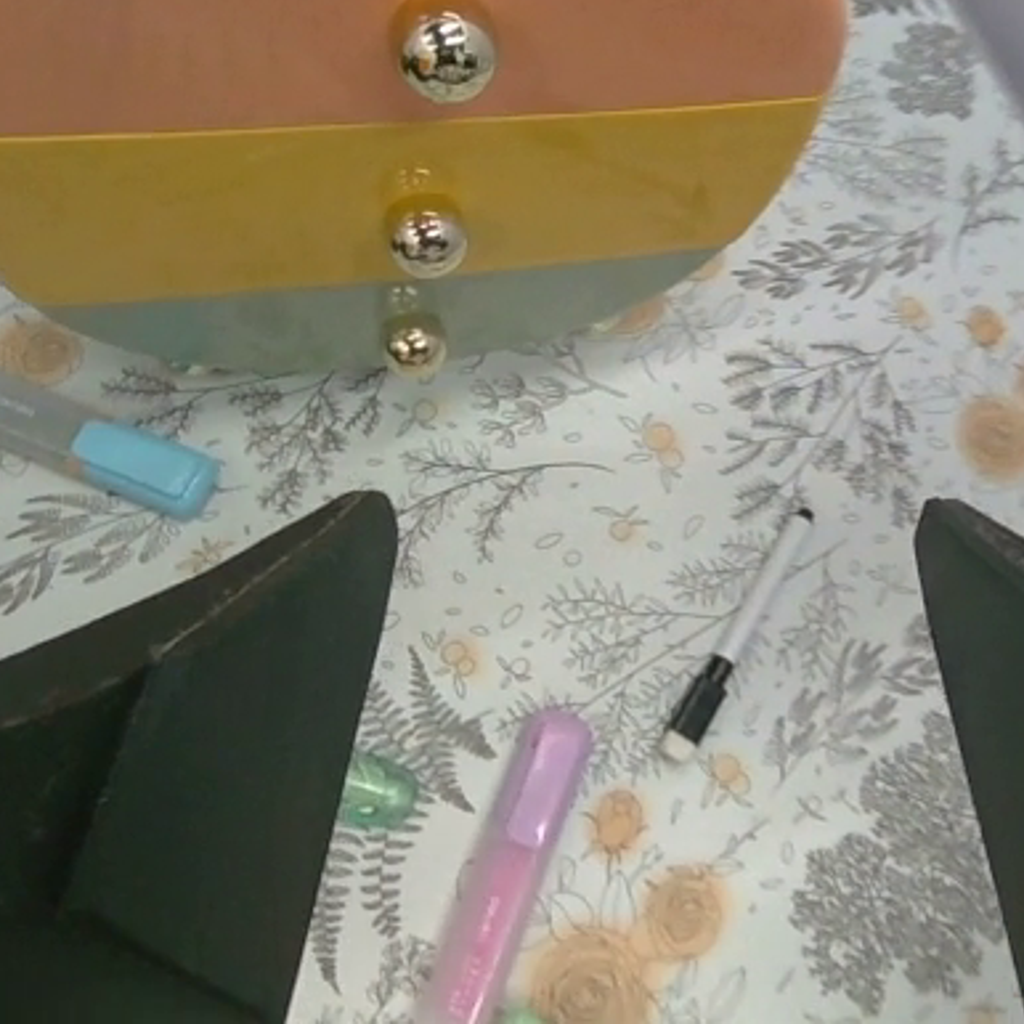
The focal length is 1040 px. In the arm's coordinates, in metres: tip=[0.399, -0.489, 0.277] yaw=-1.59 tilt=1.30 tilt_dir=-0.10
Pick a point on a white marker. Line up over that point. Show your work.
White marker: at (693, 717)
Going straight down, the gripper lands at: (463, 719)
Gap right in the picture ≈ 0.081 m
Gap up in the picture ≈ 0.003 m
Picture right, in the arm's axes = (cos(yaw), sin(yaw)) = (cos(-1.59), sin(-1.59)) = (-0.019, -1.000)
Picture up, in the arm's axes = (-sin(yaw), cos(yaw)) = (1.000, -0.019)
Move = gap right * picture right + gap up * picture up = 0.081 * (-0.019, -1.000) + 0.003 * (1.000, -0.019) = (0.001, -0.081) m
New position = tip + move = (0.399, -0.489) + (0.001, -0.081) = (0.400, -0.570) m
Distance to move = sqrt(0.001^2 + (-0.081)^2) = 0.081 m
Lined up already (within 0.02 m)? 0.081 >= 0.02, so no
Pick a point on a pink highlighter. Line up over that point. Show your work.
Pink highlighter: at (539, 786)
Going straight down, the gripper lands at: (463, 719)
Gap right in the picture ≈ 0.025 m
Gap up in the picture ≈ -0.023 m
Picture right, in the arm's axes = (cos(yaw), sin(yaw)) = (cos(-1.59), sin(-1.59)) = (-0.019, -1.000)
Picture up, in the arm's axes = (-sin(yaw), cos(yaw)) = (1.000, -0.019)
Move = gap right * picture right + gap up * picture up = 0.025 * (-0.019, -1.000) + (-0.023) * (1.000, -0.019) = (-0.023, -0.025) m
New position = tip + move = (0.399, -0.489) + (-0.023, -0.025) = (0.376, -0.514) m
Distance to move = sqrt((-0.023)^2 + (-0.025)^2) = 0.034 m
Lined up already (within 0.02 m)? 0.034 >= 0.02, so no
